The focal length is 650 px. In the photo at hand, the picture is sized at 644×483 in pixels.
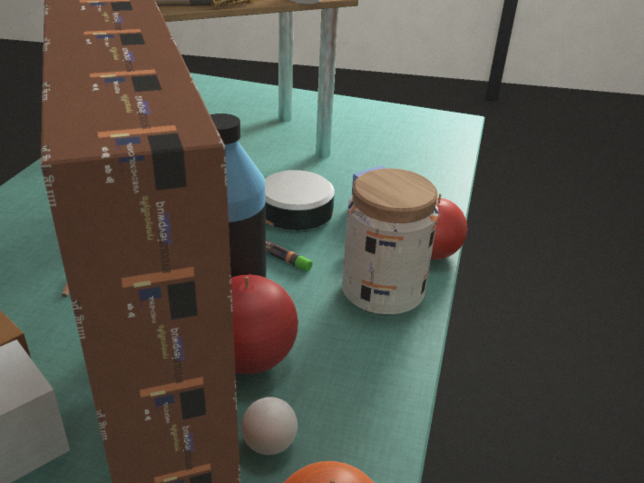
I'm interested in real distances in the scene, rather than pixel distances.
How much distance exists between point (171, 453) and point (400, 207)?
0.309 metres

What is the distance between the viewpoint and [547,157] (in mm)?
2694

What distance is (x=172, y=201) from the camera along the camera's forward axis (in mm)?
217

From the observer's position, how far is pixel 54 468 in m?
0.452

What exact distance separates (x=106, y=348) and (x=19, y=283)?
1.405ft

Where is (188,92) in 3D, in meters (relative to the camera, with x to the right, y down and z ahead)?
(-0.050, -0.056, 0.246)

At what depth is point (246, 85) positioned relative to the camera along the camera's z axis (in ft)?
3.474

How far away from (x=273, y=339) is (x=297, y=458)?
0.289 feet

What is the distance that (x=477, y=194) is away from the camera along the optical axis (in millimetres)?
2408

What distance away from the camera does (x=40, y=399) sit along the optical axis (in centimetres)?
42.7

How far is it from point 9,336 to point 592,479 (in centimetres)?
130.5

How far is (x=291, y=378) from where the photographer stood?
53.1cm

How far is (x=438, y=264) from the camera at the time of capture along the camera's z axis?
67.1 centimetres

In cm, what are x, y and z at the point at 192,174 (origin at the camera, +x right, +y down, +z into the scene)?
(-4.2, -2.2, 21.4)

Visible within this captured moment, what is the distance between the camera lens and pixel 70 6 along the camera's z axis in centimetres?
33.2

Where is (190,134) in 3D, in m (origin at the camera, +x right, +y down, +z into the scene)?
(-0.043, -0.035, 0.216)
